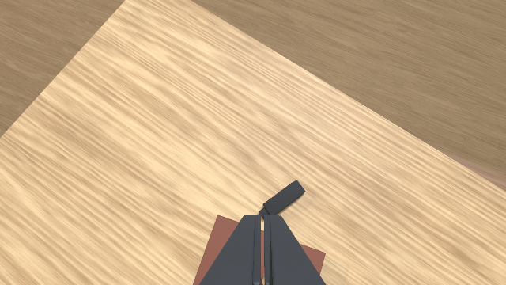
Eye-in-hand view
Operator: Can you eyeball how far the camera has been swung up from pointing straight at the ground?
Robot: 14 deg
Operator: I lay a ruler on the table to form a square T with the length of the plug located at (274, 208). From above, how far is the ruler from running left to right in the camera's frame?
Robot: 56 deg
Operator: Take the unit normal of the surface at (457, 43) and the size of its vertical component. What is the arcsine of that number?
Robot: 90 deg
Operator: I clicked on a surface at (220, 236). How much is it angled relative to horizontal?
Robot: 0 deg
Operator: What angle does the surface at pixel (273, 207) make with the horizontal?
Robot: 0 deg
